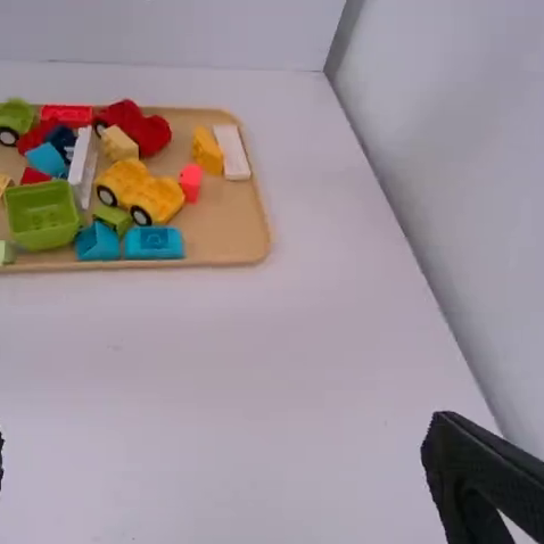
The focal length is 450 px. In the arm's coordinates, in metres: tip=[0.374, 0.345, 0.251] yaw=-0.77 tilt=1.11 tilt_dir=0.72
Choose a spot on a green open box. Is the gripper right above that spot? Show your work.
Green open box: at (42, 215)
Going straight down, the gripper lands: below the picture
Gap right in the picture ~ -0.145 m
Gap up in the picture ~ 0.305 m
Picture right, in the arm's axes = (cos(yaw), sin(yaw)) = (cos(-0.77), sin(-0.77)) = (0.718, -0.696)
Picture up, in the arm's axes = (-sin(yaw), cos(yaw)) = (0.696, 0.718)
Move = gap right * picture right + gap up * picture up = -0.145 * (0.718, -0.696) + 0.305 * (0.696, 0.718) = (0.108, 0.320) m
New position = tip + move = (0.374, 0.345) + (0.108, 0.320) = (0.482, 0.665) m
Length of the move = sqrt(0.108**2 + 0.320**2) = 0.338 m
Lined up (within 0.02 m)? 0.338 >= 0.02, so no
